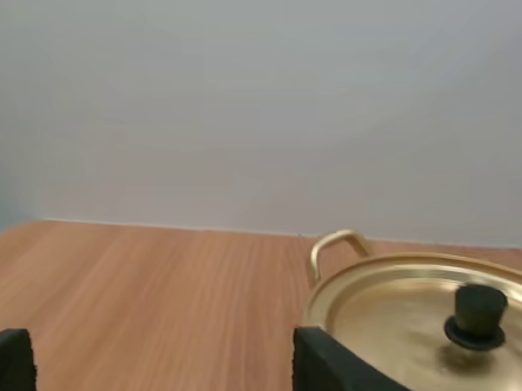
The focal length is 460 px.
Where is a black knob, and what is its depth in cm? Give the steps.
Location: (477, 315)
Edge pixels: (473, 349), (477, 284)
Size in pixels = sqrt((477 - 473)^2 + (349 - 284)^2) = 65 px
Real size: about 3.2 cm
Distance from the camera = focal length * real size / size in pixels = 460 * 3.2 / 65 = 22.6 cm
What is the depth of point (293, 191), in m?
0.478
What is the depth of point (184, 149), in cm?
47.8
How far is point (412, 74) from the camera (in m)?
0.404
